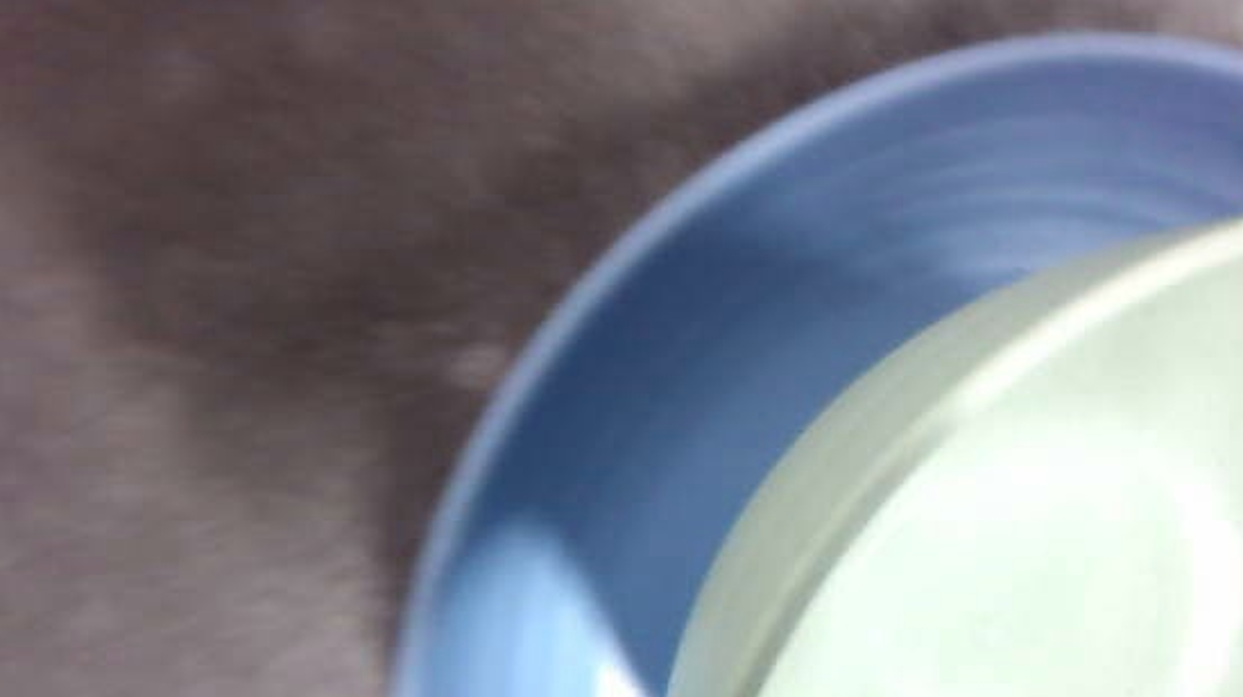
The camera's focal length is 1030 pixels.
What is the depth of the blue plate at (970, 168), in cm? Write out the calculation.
Real size ≈ 14.5 cm
Opposite edges: (396, 668), (1213, 48)
Size in the image = √((1213 − 396)² + (668 − 48)²) = 1026 px
Depth = focal length × real size ÷ size in the image = 1030 × 14.5 ÷ 1026 = 14.6 cm
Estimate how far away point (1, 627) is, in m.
0.153
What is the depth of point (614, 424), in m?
0.148
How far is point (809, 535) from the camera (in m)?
0.089
